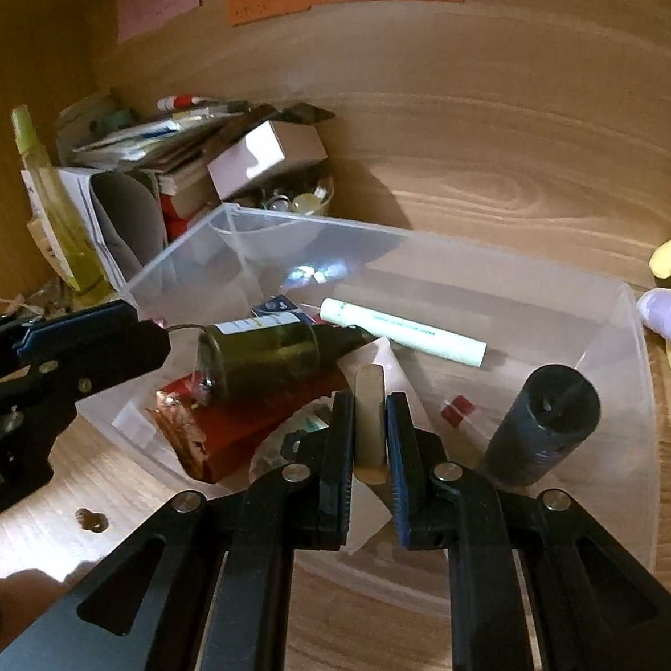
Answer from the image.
Prompt: Going sideways from the left border of the picture to the dark green bottle at column 249, row 357, would the path cross the tall yellow-green bottle at column 72, row 257's horizontal position?
Response: yes

Prompt: In 'from the camera, the dark green bottle at column 249, row 357 is on the ___ of the tall yellow-green bottle at column 72, row 257', which option is correct, right or left?
Response: right

